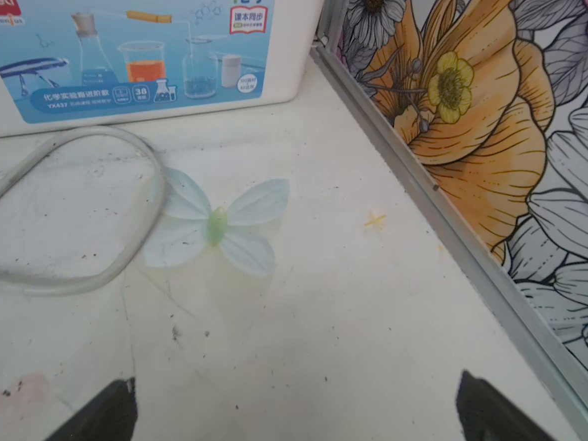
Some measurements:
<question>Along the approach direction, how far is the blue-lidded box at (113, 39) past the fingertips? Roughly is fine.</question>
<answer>Roughly 18 cm ahead of the tips.</answer>
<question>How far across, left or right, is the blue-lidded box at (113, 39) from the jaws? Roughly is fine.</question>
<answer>12 cm to the left or so.</answer>
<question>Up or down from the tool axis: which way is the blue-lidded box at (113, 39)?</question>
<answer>Move the gripper up.</answer>
